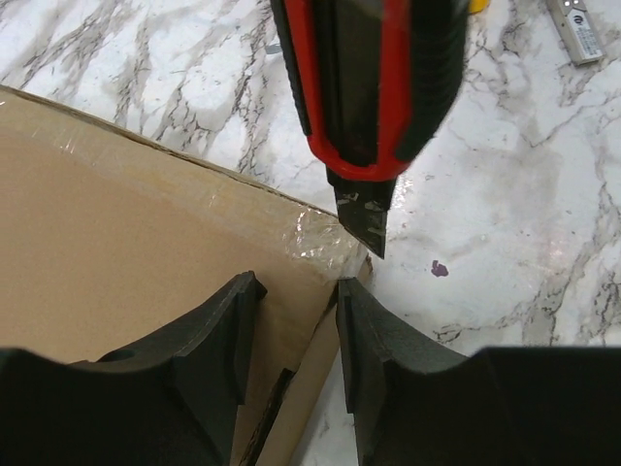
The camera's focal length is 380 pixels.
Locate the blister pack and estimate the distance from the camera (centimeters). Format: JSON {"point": null, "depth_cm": null}
